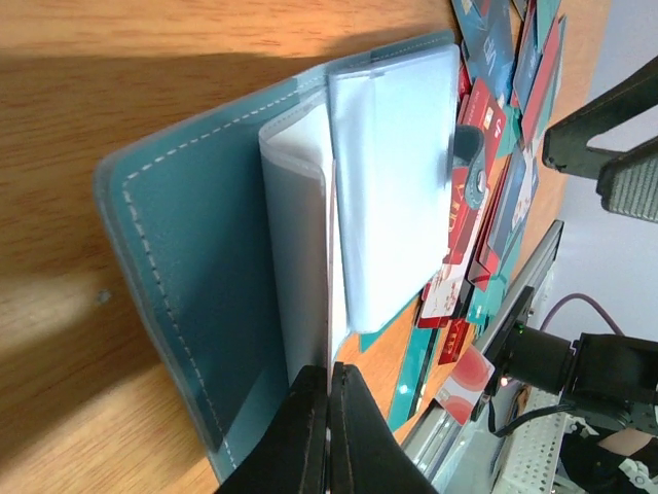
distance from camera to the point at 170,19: 7.7 cm.
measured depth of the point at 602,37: 51.9 cm.
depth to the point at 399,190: 14.2 cm.
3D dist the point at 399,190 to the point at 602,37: 56.2 cm.
